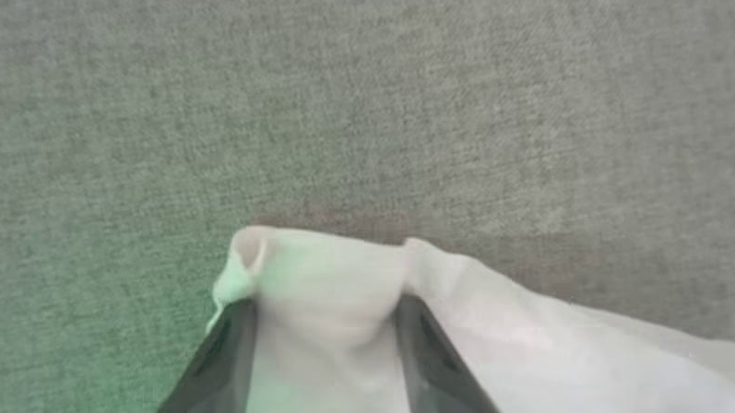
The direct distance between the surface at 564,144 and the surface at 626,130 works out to 0.017 m.
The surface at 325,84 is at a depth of 0.110 m.
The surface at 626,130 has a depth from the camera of 0.119 m.
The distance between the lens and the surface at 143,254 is 0.104 m.
